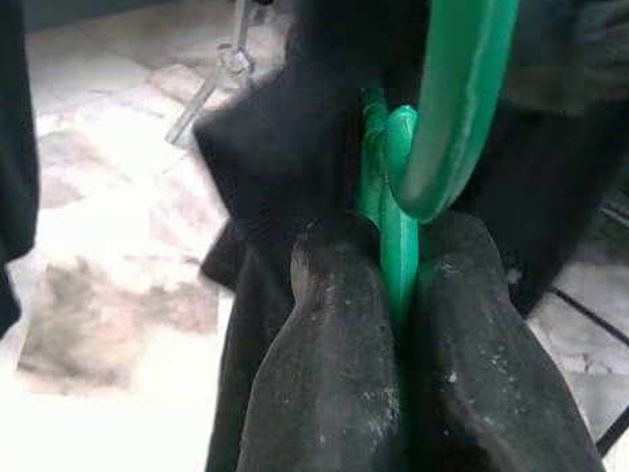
Along the camera's viewing axis, the surface at 130,346 is eighty-seven centimetres out.
Relative to the camera, the surface at 46,391 sits at a depth of eighty centimetres.
As the crow flies, the surface at 46,391 to the surface at 136,436 is fifteen centimetres.
The vector from the surface at 68,297 to the surface at 111,322 has a length of nine centimetres.
When the surface at 373,300 and the surface at 27,164 are compared by distance to the camera, the closer is the surface at 373,300.
The surface at 111,322 is at a depth of eighty-nine centimetres.
Between the surface at 68,297 and the surface at 136,436, the greater distance from the camera belongs to the surface at 68,297.
The distance separating the surface at 27,164 and the surface at 373,300 is roughly seventy-four centimetres.
